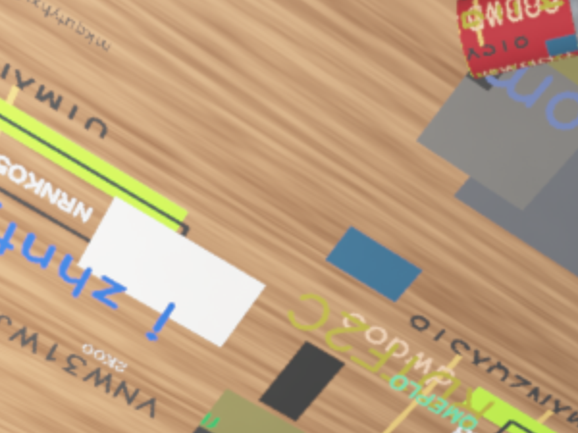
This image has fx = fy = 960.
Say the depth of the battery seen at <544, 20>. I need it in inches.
About 11 inches.
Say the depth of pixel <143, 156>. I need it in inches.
About 15 inches.
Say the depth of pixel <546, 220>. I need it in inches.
About 14 inches.
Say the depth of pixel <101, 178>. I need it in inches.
About 15 inches.
